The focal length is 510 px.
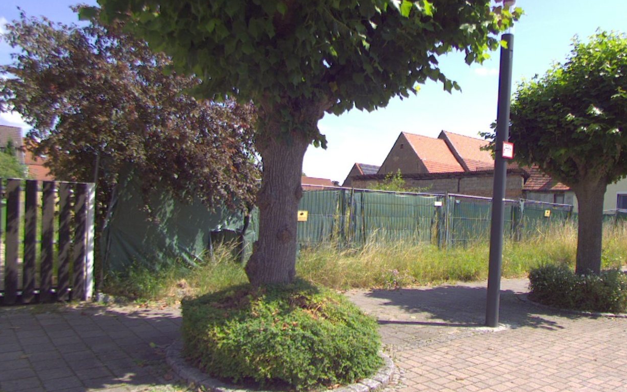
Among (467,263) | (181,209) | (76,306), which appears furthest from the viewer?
(467,263)

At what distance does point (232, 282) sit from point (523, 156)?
631 centimetres

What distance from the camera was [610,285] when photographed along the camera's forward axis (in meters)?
8.06

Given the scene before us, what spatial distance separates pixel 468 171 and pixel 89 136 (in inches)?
1371

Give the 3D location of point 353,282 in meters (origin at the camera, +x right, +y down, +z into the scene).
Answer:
(0.77, 1.58, 9.54)

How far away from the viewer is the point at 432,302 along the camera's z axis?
8.20 metres

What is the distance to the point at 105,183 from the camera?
7654mm

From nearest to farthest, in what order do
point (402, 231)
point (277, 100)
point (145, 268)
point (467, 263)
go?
point (277, 100)
point (145, 268)
point (467, 263)
point (402, 231)

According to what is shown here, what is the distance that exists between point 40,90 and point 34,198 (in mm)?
1545

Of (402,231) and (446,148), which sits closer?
(402,231)

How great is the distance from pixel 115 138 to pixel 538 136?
6.92 m

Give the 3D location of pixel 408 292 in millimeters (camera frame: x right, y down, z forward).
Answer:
(1709, 1668, 8936)

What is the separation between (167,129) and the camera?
7.81 metres

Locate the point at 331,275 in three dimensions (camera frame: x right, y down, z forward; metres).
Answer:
(0.34, 1.42, 9.28)

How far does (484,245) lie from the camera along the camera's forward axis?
12356 millimetres

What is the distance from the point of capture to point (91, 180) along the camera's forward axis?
24.5 feet

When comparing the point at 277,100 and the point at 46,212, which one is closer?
the point at 277,100

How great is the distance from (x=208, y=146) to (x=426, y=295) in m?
4.44

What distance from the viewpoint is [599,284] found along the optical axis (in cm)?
800

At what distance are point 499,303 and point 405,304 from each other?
1.82m

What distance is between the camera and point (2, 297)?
6.38 metres

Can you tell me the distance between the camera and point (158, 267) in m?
7.85

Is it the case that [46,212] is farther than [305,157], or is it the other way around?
[46,212]
